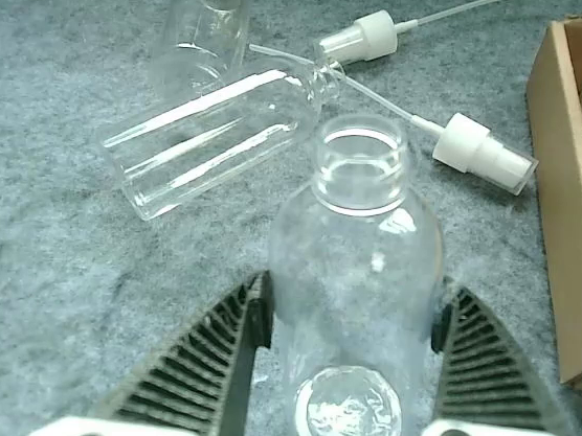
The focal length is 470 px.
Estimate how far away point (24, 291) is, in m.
0.20
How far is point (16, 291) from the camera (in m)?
0.20
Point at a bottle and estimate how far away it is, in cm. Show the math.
Location: (356, 245)
Edges: (273, 281), (440, 281)
Span in pixels = 440 - 273 = 167 px
True span ≈ 4.2 cm
Depth = focal length × true span / span in pixels = 470 × 4.2 / 167 = 11.8 cm
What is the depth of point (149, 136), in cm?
21.3
